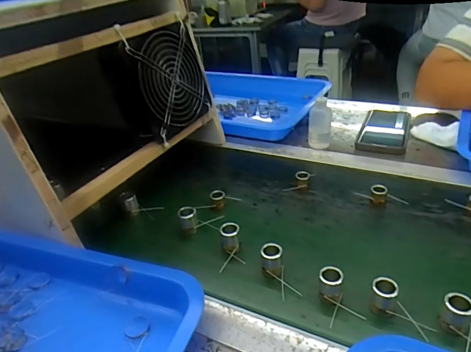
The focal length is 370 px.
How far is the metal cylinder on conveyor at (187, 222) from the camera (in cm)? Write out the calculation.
Edge pixels: (187, 206), (187, 234)
True size: about 3.6 cm
Apparent size = 234 - 206 = 28 px
Distance from the camera = focal length * true size / apparent size = 370 * 3.6 / 28 = 47.6 cm
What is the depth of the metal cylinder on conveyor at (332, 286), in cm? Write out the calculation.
Edge pixels: (331, 265), (331, 299)
True size: about 3.4 cm
Apparent size = 299 - 265 = 34 px
Distance from the camera = focal length * true size / apparent size = 370 * 3.4 / 34 = 37.0 cm
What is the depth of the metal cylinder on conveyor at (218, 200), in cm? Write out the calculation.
Edge pixels: (217, 189), (217, 209)
True size: about 2.7 cm
Apparent size = 209 - 189 = 20 px
Distance from the camera = focal length * true size / apparent size = 370 * 2.7 / 20 = 50.0 cm
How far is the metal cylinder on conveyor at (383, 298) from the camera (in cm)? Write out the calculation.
Edge pixels: (385, 276), (385, 315)
True size: about 3.6 cm
Apparent size = 315 - 276 = 39 px
Distance from the camera = focal length * true size / apparent size = 370 * 3.6 / 39 = 34.2 cm
